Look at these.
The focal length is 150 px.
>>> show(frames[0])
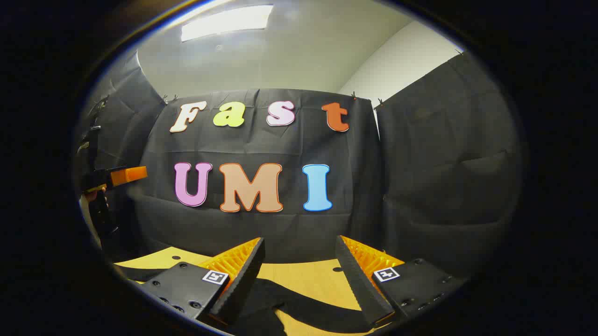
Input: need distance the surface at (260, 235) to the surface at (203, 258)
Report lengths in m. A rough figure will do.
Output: approximately 0.38 m
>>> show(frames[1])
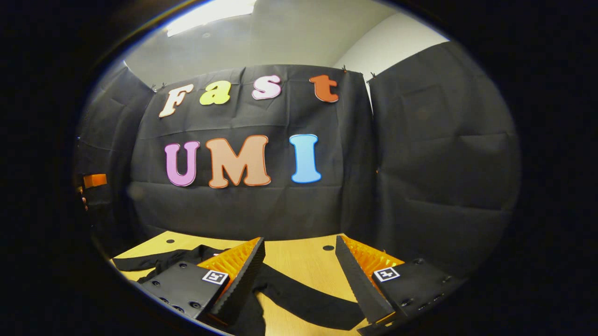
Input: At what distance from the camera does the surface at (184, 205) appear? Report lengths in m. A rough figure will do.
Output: approximately 0.74 m
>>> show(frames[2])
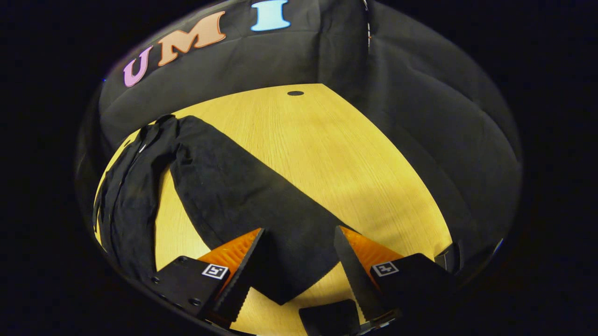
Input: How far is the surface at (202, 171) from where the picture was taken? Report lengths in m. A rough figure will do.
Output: approximately 0.21 m
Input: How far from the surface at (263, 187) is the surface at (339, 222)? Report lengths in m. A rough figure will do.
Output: approximately 0.11 m
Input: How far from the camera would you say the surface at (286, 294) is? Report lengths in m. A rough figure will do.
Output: approximately 0.11 m
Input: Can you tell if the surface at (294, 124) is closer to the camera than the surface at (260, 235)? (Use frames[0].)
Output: no
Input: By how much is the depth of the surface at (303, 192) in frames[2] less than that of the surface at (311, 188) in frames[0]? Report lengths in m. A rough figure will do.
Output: 0.74 m
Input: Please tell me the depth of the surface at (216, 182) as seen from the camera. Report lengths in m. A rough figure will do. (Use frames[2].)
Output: approximately 0.20 m
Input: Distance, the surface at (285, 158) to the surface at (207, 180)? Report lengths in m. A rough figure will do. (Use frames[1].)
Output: approximately 0.48 m
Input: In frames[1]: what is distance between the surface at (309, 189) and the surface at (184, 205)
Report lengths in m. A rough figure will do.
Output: approximately 0.78 m
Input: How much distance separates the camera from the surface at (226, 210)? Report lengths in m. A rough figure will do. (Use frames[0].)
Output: approximately 0.81 m
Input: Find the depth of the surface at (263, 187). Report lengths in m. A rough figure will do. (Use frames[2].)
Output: approximately 0.20 m
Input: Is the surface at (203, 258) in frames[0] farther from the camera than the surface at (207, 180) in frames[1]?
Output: no
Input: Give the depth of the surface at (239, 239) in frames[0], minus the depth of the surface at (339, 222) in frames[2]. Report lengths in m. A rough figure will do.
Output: 0.62 m
